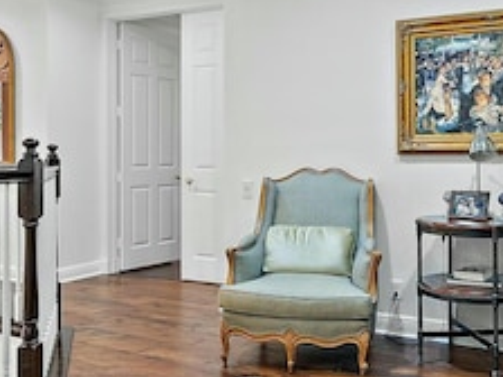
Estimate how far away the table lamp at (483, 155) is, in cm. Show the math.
Edge pixels: (480, 121), (477, 190)
Physical span ~ 37.4 cm
Span in the image = sqrt((480 - 477)**2 + (190 - 121)**2) = 69 px
Focal length ~ 650 px
Distance from the camera = focal length * physical span / span in the image = 650 * 37.4 / 69 = 352.3 cm
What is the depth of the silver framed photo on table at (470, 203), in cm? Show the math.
Edge pixels: (445, 202), (490, 202)
Physical span ~ 24.1 cm
Span in the image = 490 - 445 = 45 px
Distance from the camera = focal length * physical span / span in the image = 650 * 24.1 / 45 = 348.1 cm
